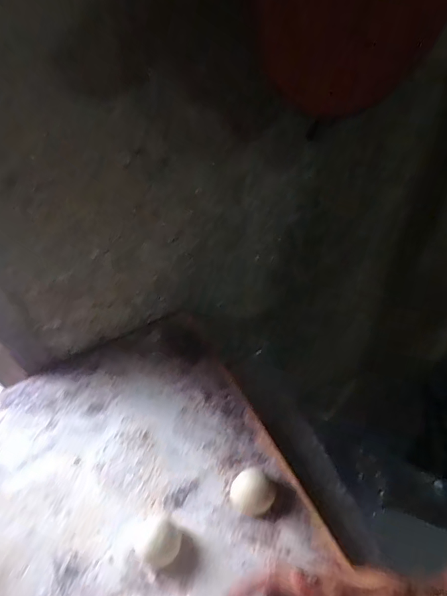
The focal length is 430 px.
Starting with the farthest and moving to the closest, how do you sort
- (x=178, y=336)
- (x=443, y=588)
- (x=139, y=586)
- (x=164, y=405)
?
(x=178, y=336) > (x=164, y=405) > (x=139, y=586) > (x=443, y=588)

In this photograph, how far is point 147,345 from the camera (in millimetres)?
573

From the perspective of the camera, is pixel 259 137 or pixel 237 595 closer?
pixel 237 595

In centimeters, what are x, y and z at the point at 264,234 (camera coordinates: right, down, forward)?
(6.0, -9.1, 61.4)

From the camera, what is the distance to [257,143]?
0.514 meters

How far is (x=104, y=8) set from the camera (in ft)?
1.170

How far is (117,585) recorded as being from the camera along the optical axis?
0.397m

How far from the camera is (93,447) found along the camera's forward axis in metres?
0.492

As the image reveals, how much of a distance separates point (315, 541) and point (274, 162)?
1.406ft

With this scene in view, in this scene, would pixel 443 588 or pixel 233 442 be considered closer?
pixel 443 588

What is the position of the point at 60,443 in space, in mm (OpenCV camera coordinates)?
(-190, 170, 497)

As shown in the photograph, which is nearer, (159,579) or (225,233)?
(159,579)

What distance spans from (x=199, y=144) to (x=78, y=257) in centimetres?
19.2

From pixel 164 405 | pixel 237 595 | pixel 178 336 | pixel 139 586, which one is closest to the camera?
pixel 237 595

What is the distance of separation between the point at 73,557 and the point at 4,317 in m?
0.262

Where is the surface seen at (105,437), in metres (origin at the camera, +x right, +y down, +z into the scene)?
(-0.139, 0.163, 0.499)

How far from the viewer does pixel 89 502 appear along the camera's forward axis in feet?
1.481

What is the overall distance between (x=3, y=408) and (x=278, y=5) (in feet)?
1.711

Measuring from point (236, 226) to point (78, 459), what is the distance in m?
0.353

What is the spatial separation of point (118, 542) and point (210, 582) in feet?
0.324

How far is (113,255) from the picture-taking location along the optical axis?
1.680 feet

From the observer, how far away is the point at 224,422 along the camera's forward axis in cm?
49.5

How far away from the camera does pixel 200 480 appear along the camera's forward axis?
45.5 cm
